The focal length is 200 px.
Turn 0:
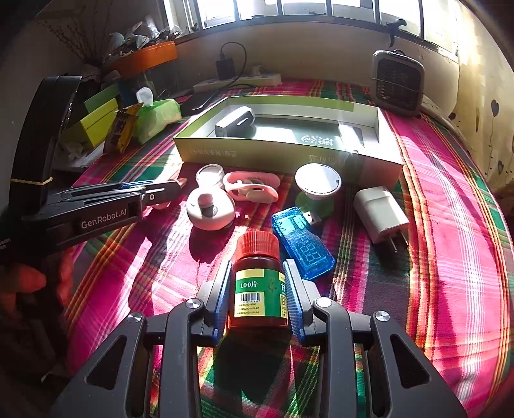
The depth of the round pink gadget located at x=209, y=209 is fifteen centimetres.
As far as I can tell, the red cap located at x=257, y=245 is eleven centimetres from the camera.
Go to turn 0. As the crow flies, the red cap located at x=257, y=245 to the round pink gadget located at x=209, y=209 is six centimetres.
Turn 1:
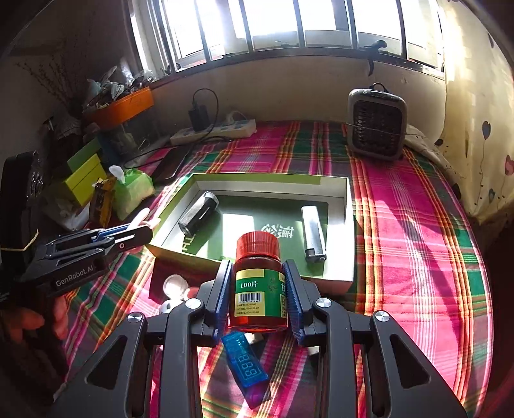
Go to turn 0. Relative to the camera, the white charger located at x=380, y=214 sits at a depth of twelve centimetres.
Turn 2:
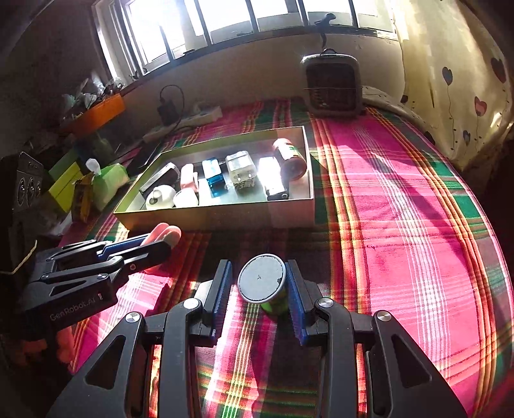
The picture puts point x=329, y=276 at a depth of fourteen centimetres.
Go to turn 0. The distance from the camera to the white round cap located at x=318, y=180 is fourteen centimetres.
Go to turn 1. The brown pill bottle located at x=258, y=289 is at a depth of nine centimetres.
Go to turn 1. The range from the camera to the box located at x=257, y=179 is twenty-eight centimetres.
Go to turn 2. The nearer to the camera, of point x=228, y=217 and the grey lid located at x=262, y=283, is the grey lid located at x=262, y=283.
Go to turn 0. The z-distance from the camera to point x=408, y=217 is fourteen centimetres.
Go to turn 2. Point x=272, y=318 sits thirteen centimetres from the camera.
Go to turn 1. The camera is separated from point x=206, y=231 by twenty-six centimetres.
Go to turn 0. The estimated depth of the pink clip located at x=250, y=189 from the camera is sixteen centimetres.
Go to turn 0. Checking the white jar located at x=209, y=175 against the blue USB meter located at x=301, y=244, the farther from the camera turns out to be the white jar.
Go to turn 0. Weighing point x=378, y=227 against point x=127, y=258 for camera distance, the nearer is point x=378, y=227.
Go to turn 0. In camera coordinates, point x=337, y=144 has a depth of twenty-one centimetres.
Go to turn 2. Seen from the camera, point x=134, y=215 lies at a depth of twenty centimetres.
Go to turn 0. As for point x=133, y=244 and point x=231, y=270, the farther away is point x=133, y=244.
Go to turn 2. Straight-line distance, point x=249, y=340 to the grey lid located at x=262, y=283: six centimetres.
